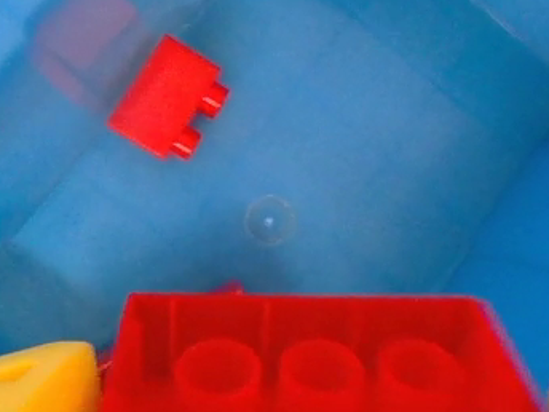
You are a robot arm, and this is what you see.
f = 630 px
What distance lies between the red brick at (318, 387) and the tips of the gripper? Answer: 0.3 cm
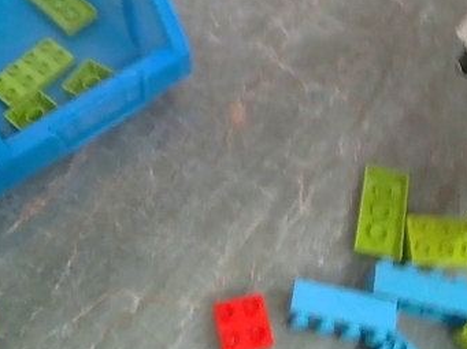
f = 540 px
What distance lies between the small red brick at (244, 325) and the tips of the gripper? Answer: 25.6 cm
